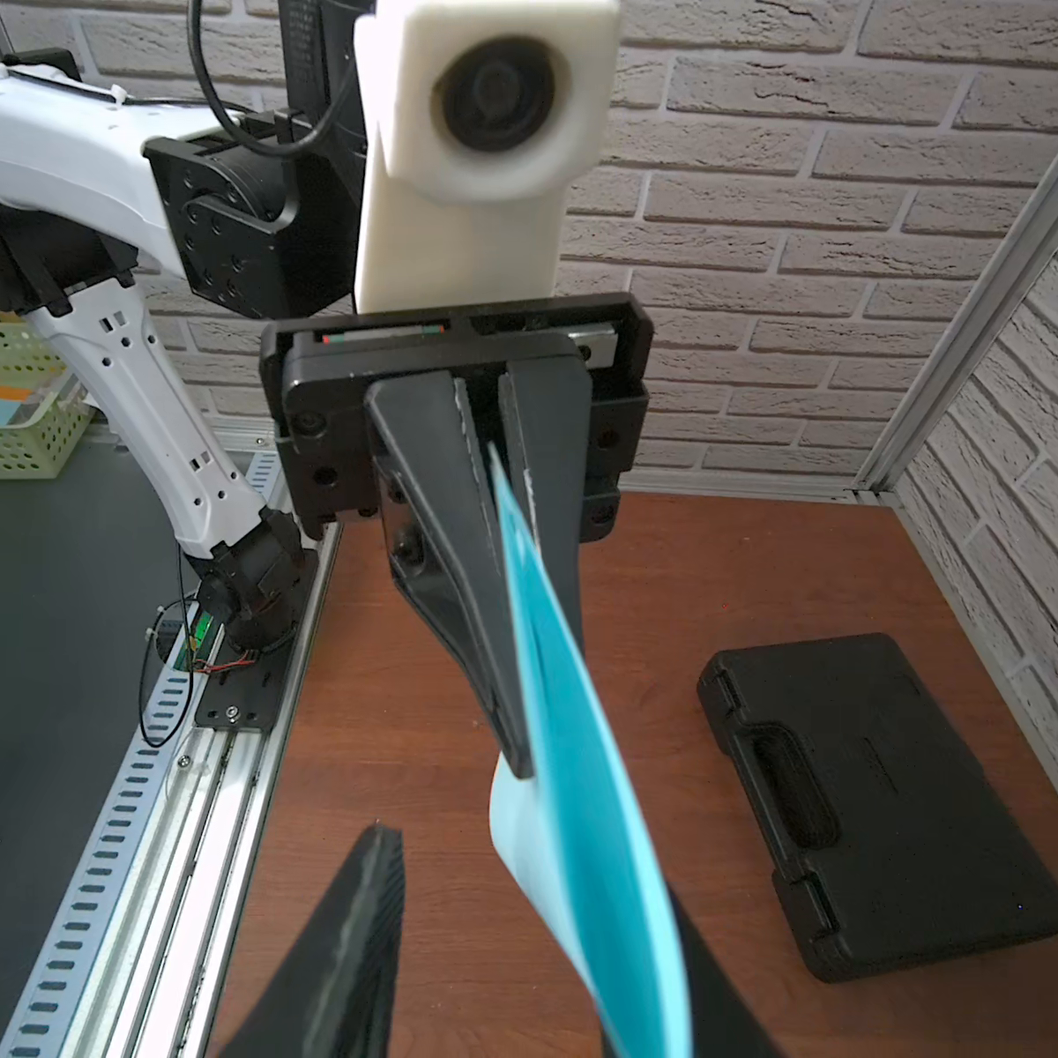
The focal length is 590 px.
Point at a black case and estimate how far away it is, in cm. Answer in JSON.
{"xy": [908, 875], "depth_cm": 42.7}
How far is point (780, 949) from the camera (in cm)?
45.3
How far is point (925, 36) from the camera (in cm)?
52.6
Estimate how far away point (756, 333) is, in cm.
72.0
